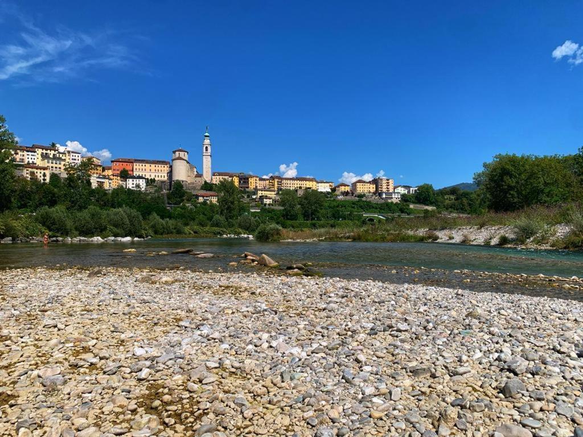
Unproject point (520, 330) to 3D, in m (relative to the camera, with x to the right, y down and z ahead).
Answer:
(4.15, 2.03, 6.36)

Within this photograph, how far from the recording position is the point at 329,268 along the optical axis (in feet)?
58.4

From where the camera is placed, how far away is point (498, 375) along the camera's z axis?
4648 millimetres

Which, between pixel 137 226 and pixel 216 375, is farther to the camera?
pixel 137 226

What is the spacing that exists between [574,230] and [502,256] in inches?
362

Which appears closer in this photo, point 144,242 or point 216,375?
point 216,375

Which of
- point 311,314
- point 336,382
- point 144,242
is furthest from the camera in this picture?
point 144,242

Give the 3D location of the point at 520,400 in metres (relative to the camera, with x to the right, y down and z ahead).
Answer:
(2.61, 2.08, 4.00)

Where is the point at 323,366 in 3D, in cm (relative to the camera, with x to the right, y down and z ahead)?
(46, 210, 498)

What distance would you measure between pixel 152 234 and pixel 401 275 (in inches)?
1957

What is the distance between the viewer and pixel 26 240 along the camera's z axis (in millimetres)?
41031

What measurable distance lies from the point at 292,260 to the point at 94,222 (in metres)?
42.1

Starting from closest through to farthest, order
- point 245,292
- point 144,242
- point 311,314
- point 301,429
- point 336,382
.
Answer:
point 301,429 < point 336,382 < point 311,314 < point 245,292 < point 144,242

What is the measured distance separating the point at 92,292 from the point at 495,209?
5705cm

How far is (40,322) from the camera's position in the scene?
22.9 ft

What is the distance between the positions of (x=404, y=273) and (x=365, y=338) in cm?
1038

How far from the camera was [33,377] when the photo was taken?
4.57 metres

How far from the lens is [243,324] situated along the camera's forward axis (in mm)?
6934

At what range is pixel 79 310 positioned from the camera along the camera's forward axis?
26.1ft

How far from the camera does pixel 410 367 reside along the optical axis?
16.0 feet

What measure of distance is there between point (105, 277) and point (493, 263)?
18957mm

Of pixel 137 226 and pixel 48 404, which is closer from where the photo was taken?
pixel 48 404

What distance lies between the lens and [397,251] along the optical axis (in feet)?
90.1
